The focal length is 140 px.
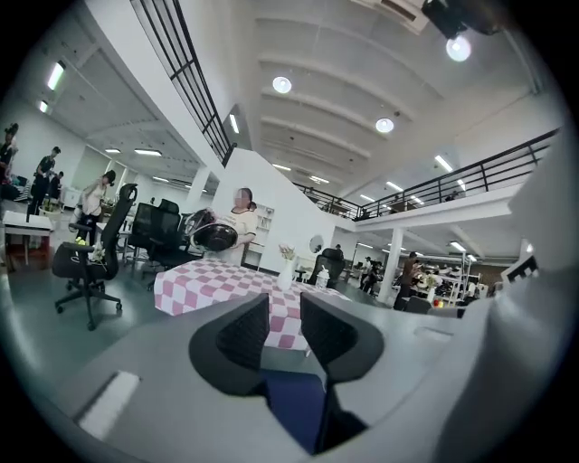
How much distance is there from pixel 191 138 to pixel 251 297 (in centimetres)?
336.6

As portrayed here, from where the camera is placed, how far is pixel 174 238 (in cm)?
165.5

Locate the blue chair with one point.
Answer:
[291,398]

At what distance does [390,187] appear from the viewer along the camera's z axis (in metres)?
5.544

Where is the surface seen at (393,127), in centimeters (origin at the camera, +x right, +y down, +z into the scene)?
(308.8, -294.6, 277.0)

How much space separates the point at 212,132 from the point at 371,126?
5534 millimetres

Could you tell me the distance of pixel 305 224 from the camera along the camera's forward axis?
160.83 inches

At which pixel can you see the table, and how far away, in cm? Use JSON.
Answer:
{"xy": [199, 282], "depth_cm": 56.7}

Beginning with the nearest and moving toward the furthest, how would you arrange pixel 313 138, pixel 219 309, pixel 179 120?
1. pixel 219 309
2. pixel 179 120
3. pixel 313 138

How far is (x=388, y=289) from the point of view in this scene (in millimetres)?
3268

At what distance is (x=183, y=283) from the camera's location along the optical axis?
1.691 ft

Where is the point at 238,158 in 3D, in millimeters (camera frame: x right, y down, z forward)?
(-1547, -2280, 4004)

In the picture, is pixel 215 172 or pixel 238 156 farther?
pixel 238 156

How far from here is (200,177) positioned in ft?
10.185

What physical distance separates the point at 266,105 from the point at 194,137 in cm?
393.9

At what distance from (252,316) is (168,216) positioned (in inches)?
89.03

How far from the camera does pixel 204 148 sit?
2.645m

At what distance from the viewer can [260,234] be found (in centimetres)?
378.3
